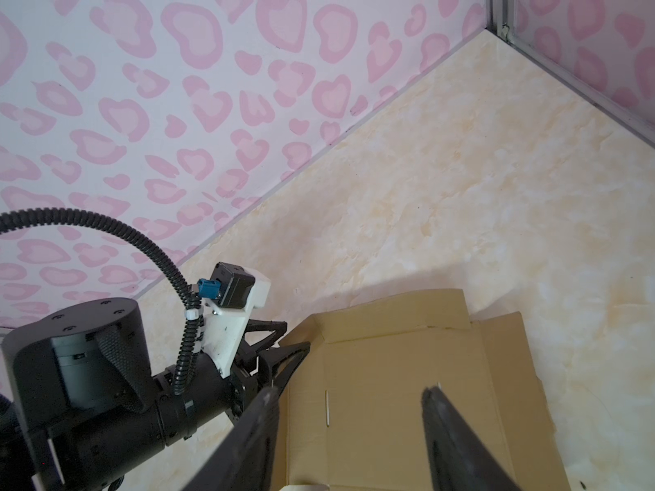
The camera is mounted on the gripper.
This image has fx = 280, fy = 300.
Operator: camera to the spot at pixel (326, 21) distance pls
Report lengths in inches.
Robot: 15.9 in
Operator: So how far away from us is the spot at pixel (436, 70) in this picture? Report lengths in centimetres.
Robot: 45.8 cm
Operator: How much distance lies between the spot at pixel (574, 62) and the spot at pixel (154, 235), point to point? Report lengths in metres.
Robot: 0.797 m
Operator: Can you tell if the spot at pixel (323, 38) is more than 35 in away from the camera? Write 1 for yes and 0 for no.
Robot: 0
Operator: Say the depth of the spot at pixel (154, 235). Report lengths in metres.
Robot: 0.617 m
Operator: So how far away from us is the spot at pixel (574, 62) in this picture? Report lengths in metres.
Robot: 0.374 m
